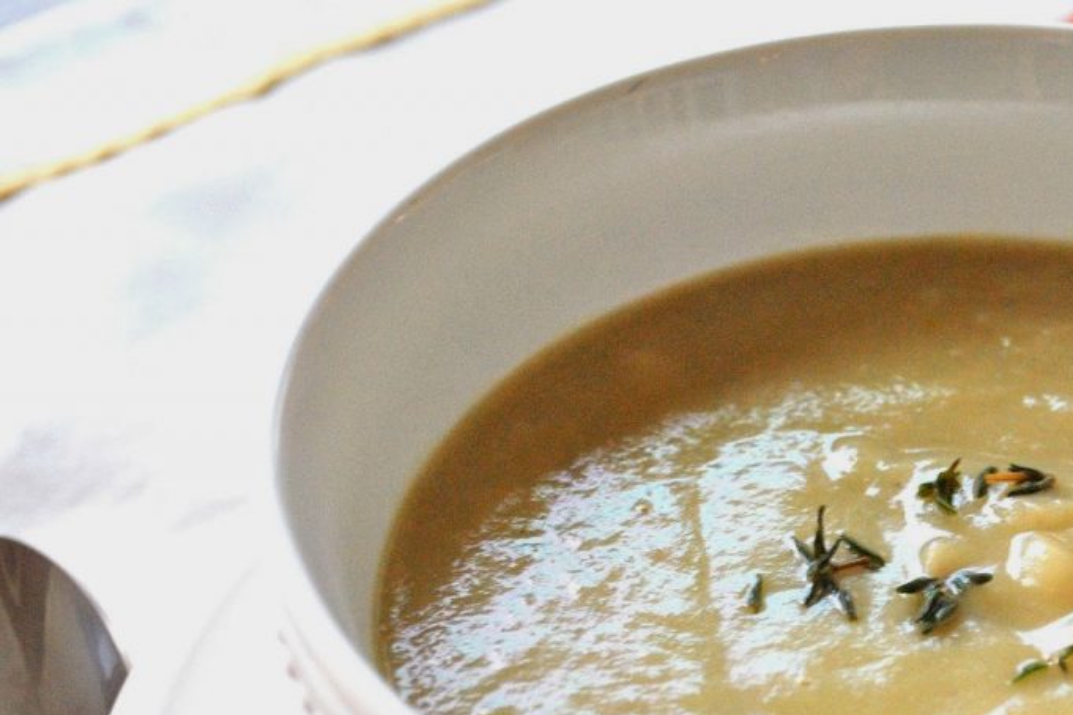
**At what distance from the camera does the creamy soup located at <990, 569> appear? (in centimeters) Leave out the unit.**
29.2

**What is the distance between the camera and the thyme sprig garnish located at <982, 484>? (in centimeters) Leave out the unit.**
30.3

**Estimate the camera's range to the green herb leaf located at <831, 567>. (in centimeters) Leave out the unit.**
28.9

**Looking at this photo, what's the depth of the surface at <764, 197>? (in centimeters) Leave out the unit.**
34.6

